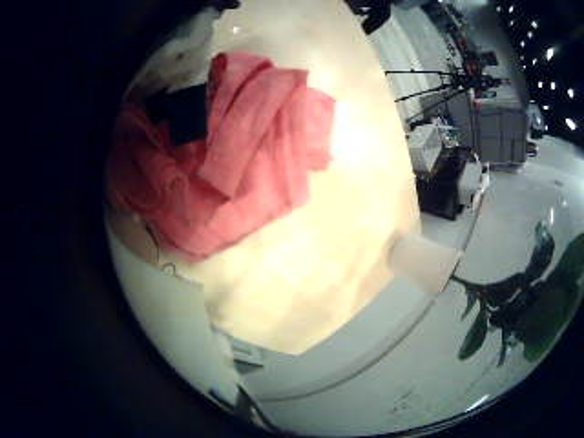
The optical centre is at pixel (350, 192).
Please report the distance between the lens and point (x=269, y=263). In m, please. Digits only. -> 0.229
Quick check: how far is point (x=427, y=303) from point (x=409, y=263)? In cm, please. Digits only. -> 60.9
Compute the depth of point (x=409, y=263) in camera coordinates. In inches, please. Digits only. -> 15.3
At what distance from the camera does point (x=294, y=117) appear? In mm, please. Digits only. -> 166
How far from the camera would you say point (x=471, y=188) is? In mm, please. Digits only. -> 816
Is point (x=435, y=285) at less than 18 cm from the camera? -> No.
